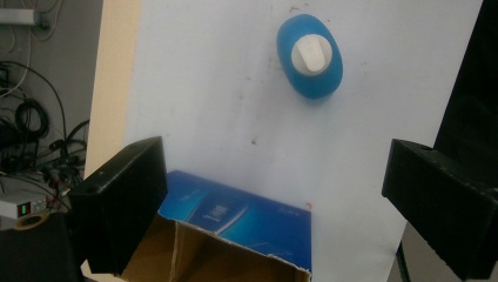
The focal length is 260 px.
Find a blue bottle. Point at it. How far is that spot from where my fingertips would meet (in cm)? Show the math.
Where the fingertips would meet: at (270, 158), depth ≈ 11.4 cm
Blue bottle: at (310, 58), depth ≈ 20.0 cm
Ahead = object depth − fingertip depth = 20.0 − 11.4 = 8.6 cm
Right of the fingertips ≈ 3.9 cm
Down from the fingertips ≈ -7.3 cm
Distance = √(ahead² + right² + down²) = √(8.6² + 3.9² + (-7.3)²) = 11.9 cm
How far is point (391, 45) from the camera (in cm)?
36.1
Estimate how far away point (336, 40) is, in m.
0.377
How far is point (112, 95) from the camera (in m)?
0.476
